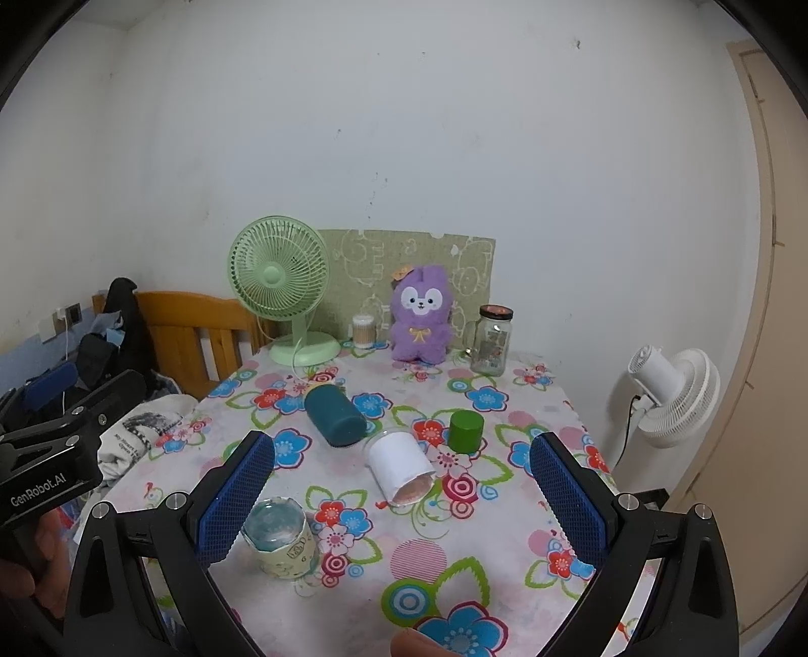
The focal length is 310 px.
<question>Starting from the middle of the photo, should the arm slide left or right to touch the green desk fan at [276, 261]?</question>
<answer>Left.</answer>
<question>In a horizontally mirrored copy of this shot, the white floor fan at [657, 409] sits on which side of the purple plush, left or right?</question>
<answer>Left.</answer>
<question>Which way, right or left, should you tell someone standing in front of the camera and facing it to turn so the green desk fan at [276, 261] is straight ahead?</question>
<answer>Right.</answer>
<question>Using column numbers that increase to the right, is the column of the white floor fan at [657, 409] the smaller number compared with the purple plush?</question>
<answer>No.</answer>
